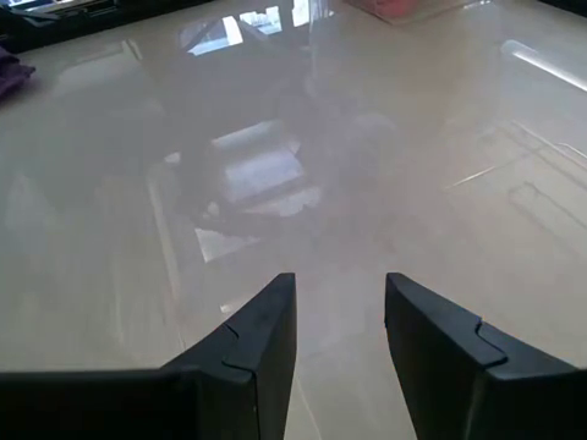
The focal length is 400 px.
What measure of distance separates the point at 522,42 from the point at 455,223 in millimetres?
231

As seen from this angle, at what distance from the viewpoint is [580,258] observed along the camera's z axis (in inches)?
7.35

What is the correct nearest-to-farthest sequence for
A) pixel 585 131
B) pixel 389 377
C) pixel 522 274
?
pixel 389 377 < pixel 522 274 < pixel 585 131

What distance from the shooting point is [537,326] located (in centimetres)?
16.7

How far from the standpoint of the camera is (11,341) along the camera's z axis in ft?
0.65

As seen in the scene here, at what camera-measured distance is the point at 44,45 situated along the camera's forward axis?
0.49 m

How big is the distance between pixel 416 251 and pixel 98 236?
0.604 feet

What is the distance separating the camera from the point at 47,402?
3.7cm

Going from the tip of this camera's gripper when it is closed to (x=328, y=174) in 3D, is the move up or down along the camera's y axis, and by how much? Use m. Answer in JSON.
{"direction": "up", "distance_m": 0.048}

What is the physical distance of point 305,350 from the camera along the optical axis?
0.17 meters

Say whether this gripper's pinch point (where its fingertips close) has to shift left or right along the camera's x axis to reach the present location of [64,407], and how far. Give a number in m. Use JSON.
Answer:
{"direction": "left", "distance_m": 0.036}

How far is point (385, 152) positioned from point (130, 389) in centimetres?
24.4

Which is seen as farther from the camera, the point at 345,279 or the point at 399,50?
the point at 399,50

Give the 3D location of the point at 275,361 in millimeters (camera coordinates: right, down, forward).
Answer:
(-3, 25, 72)

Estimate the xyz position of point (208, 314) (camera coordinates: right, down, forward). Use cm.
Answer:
(-4.1, 4.6, 19.5)

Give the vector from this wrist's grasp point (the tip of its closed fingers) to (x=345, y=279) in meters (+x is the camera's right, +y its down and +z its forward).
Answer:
(0.011, 0.010, 0.089)

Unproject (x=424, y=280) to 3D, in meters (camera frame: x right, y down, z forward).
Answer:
(0.064, 0.029, 0.191)

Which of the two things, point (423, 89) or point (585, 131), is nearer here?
point (585, 131)

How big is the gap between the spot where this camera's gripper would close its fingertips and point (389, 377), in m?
0.07

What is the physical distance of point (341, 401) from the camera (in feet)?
0.52

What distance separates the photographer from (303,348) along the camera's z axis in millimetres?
176

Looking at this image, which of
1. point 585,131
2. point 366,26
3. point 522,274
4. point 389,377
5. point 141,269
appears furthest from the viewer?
point 366,26

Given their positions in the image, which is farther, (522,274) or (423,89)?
(423,89)

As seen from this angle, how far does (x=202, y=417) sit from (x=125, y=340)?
17.3 cm

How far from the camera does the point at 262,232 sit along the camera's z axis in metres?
0.23

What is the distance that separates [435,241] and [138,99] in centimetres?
28.6

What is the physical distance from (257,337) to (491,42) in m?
0.38
